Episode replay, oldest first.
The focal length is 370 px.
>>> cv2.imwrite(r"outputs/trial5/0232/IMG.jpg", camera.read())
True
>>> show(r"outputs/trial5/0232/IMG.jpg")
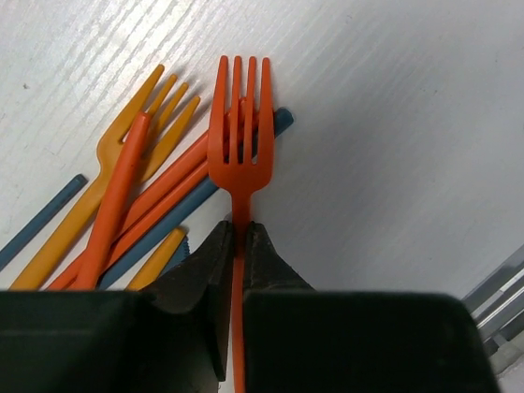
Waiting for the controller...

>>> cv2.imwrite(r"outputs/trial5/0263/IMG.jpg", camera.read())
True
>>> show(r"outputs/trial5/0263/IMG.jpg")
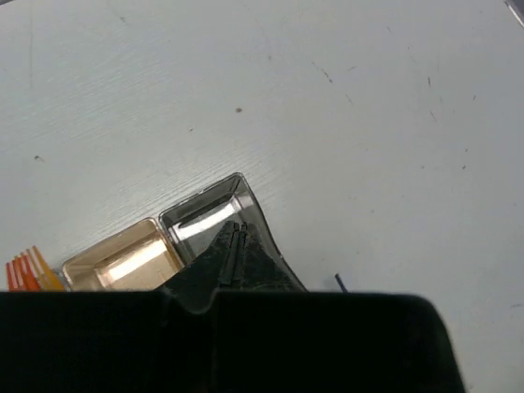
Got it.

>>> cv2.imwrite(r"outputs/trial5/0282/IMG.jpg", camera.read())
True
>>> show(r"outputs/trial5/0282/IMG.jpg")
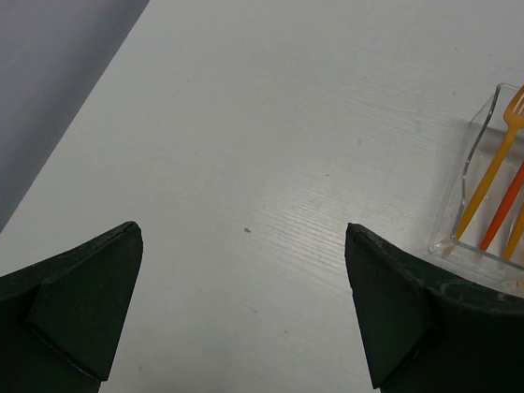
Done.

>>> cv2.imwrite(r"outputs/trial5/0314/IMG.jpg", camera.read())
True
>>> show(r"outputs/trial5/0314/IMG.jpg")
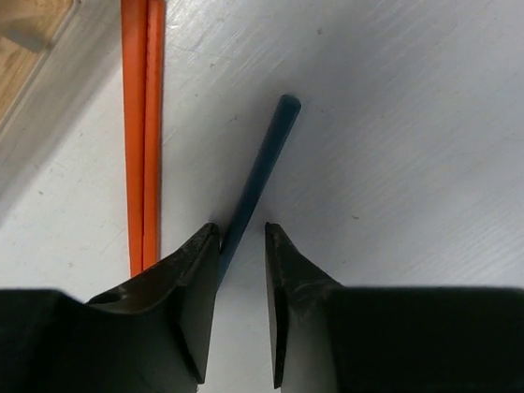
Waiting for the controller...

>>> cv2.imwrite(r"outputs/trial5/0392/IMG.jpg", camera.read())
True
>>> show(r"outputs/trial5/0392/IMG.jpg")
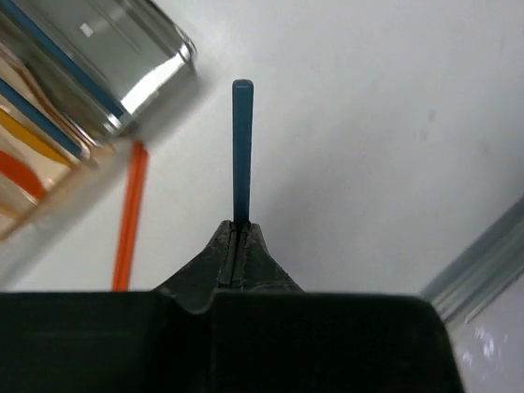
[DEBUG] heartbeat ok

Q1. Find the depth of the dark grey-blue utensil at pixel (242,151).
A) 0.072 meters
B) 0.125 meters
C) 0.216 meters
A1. B) 0.125 meters

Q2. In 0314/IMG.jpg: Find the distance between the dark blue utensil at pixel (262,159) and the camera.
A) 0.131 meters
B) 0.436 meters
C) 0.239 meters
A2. A) 0.131 meters

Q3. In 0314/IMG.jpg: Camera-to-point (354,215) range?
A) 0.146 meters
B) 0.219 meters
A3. A) 0.146 meters

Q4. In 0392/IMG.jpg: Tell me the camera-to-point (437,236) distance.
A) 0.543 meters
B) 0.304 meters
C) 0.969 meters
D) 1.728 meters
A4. B) 0.304 meters

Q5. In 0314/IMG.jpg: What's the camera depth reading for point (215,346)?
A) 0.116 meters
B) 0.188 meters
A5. B) 0.188 meters

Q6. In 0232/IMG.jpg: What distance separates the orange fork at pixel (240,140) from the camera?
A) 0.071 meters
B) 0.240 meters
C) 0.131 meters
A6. C) 0.131 meters

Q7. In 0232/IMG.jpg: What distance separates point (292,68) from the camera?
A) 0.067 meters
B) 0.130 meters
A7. B) 0.130 meters

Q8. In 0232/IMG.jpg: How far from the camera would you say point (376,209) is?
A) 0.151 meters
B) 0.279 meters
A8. A) 0.151 meters

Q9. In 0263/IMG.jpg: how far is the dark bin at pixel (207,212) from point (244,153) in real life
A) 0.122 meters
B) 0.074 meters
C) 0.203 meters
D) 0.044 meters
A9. B) 0.074 meters

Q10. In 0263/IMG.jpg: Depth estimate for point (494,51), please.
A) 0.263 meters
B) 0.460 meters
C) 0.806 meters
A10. B) 0.460 meters

